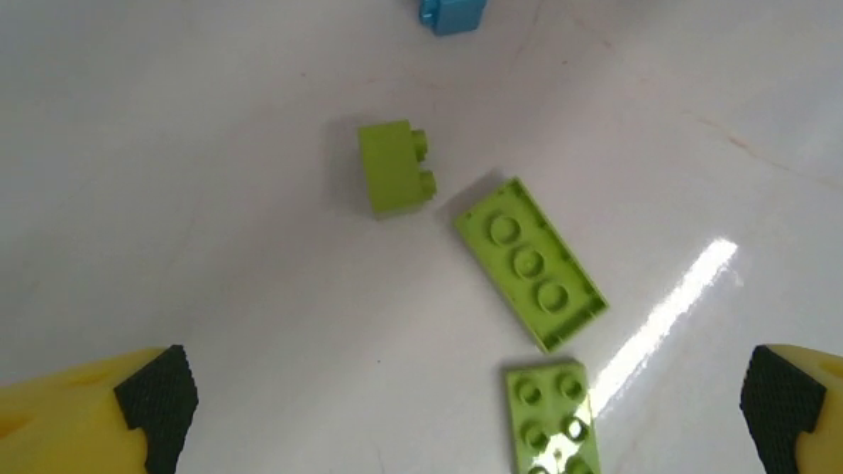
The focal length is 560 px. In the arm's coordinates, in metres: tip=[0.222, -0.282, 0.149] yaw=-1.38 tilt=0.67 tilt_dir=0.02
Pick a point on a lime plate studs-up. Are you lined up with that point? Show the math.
Lime plate studs-up: at (555, 437)
Spot straight below the gripper: (421, 326)
Error right in the picture ≈ 0.051 m
Error up in the picture ≈ -0.041 m
Picture right, in the arm's axes = (cos(yaw), sin(yaw)) = (cos(-1.38), sin(-1.38)) = (0.190, -0.982)
Picture up, in the arm's axes = (-sin(yaw), cos(yaw)) = (0.982, 0.190)
Move = error right × picture right + error up × picture up = 0.051 × (0.190, -0.982) + (-0.041) × (0.982, 0.190) = (-0.031, -0.058) m
New position = tip + move = (0.222, -0.282) + (-0.031, -0.058) = (0.191, -0.340) m
Length of the move = √((-0.031)² + (-0.058)²) = 0.066 m
Lined up (within 0.02 m)? 0.066 ≥ 0.02, so no
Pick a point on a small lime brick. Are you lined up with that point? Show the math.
Small lime brick: at (392, 168)
Spot straight below the gripper: (421, 326)
Error right in the picture ≈ -0.011 m
Error up in the picture ≈ 0.057 m
Picture right, in the arm's axes = (cos(yaw), sin(yaw)) = (cos(-1.38), sin(-1.38)) = (0.190, -0.982)
Picture up, in the arm's axes = (-sin(yaw), cos(yaw)) = (0.982, 0.190)
Move = error right × picture right + error up × picture up = -0.011 × (0.190, -0.982) + 0.057 × (0.982, 0.190) = (0.054, 0.022) m
New position = tip + move = (0.222, -0.282) + (0.054, 0.022) = (0.276, -0.260) m
Length of the move = √(0.054² + 0.022²) = 0.058 m
Lined up (within 0.02 m)? 0.058 ≥ 0.02, so no
